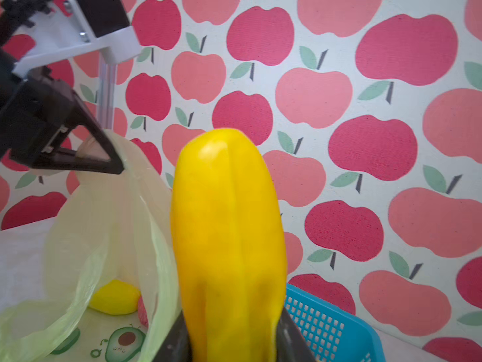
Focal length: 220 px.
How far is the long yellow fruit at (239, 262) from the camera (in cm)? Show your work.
True size ≈ 4.0 cm
Edges: (178, 271), (285, 257)
Apparent size = √((285 − 178)² + (271 − 257)²) = 108 px
Depth = focal length × true size ÷ apparent size = 220 × 4.0 ÷ 108 = 8.1 cm
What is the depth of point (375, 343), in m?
0.349
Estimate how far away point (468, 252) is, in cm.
48.4
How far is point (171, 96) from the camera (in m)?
0.711
